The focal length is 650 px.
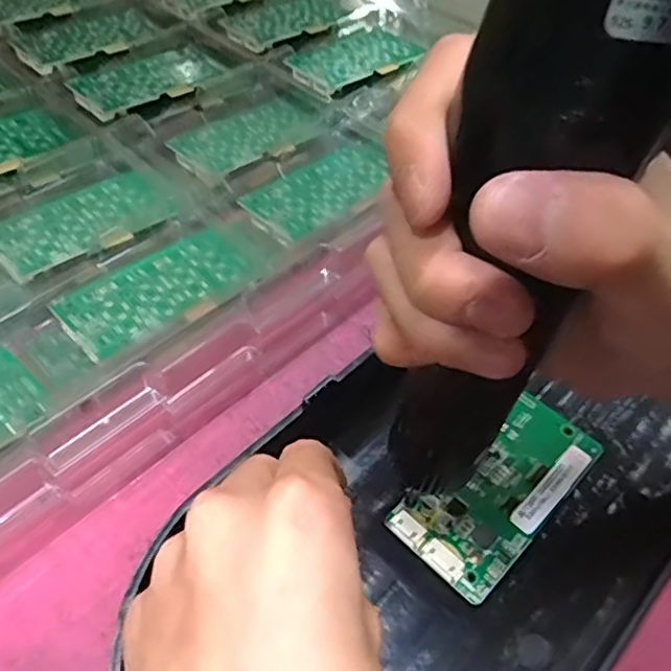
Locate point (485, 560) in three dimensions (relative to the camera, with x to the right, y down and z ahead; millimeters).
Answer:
(59, 88, 255)

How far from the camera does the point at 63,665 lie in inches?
9.30

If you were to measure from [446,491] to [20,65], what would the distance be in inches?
14.83

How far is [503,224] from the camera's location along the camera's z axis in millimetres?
119

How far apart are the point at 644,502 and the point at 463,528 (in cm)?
8.5

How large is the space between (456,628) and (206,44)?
1.281 ft

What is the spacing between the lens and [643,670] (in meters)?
0.24

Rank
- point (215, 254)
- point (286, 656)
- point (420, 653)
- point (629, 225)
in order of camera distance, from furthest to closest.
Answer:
point (215, 254) → point (420, 653) → point (286, 656) → point (629, 225)

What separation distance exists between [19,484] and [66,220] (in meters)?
0.15

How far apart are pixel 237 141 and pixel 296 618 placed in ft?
1.00

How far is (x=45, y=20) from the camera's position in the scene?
1.483ft

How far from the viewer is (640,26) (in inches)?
4.12

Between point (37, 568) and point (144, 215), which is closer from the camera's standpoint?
point (37, 568)

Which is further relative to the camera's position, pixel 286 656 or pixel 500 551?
pixel 500 551

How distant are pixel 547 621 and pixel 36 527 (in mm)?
201

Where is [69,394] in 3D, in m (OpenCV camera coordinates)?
(-0.116, 0.026, 0.284)

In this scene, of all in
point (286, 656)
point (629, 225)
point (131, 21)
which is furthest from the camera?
point (131, 21)

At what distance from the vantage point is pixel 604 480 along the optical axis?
285 mm

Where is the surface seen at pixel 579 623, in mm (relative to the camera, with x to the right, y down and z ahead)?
(93, 110, 248)

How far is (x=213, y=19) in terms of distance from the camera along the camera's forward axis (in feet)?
1.49

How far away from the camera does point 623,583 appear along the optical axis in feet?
0.86

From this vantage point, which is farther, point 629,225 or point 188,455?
point 188,455

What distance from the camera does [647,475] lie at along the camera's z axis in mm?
287
